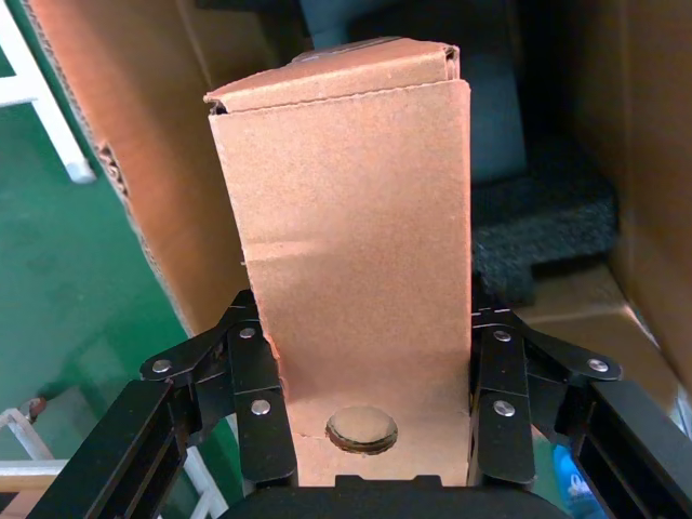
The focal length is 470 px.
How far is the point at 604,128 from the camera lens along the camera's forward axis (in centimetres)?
35.1

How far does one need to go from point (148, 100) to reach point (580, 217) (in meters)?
0.308

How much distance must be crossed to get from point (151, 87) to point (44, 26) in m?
0.080

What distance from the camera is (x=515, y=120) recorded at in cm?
41.4

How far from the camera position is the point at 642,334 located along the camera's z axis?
13.13 inches

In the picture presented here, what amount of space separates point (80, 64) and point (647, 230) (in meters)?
0.344

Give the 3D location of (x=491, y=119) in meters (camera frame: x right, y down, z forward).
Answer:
(0.125, -0.121, 0.414)

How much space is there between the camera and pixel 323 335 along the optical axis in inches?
4.83

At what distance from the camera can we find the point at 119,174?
0.240 metres

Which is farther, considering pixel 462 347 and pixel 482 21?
pixel 482 21

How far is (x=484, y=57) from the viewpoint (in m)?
0.397

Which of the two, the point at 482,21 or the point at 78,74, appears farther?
the point at 482,21

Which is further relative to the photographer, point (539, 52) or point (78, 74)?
point (539, 52)

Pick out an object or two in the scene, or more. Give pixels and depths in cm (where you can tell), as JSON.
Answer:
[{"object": "carton", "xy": [353, 215]}, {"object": "black foam", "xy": [540, 215], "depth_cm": 36.3}]

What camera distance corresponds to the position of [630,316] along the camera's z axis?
1.161 feet

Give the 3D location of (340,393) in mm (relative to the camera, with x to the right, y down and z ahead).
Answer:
(-2, 37, 131)

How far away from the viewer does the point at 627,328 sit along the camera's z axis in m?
0.346

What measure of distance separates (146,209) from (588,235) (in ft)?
1.014
